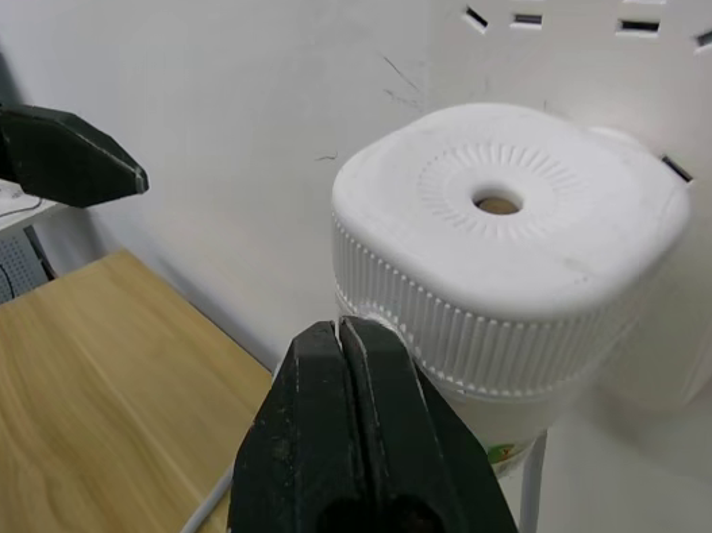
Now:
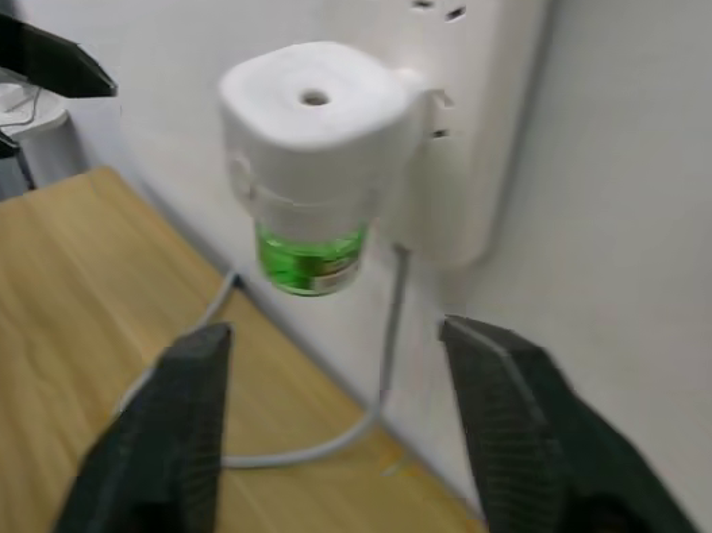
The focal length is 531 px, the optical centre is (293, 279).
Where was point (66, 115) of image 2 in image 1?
hidden
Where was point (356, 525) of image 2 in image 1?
out of view
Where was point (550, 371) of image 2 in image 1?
on the gripper
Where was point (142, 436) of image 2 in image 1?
on the gripper
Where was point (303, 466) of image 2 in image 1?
out of view
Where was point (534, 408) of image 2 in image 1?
on the gripper
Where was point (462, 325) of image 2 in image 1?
on the gripper
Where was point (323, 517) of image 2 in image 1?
out of view
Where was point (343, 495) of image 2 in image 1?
out of view
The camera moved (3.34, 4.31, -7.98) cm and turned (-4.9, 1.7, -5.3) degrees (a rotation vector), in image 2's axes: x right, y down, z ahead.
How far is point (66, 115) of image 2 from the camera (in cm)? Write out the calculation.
In image 1: hidden, so can't triangulate
Depth ≈ 91.3 cm
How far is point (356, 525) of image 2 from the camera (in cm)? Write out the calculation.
In image 1: out of view, so can't triangulate
Depth ≈ 36.6 cm
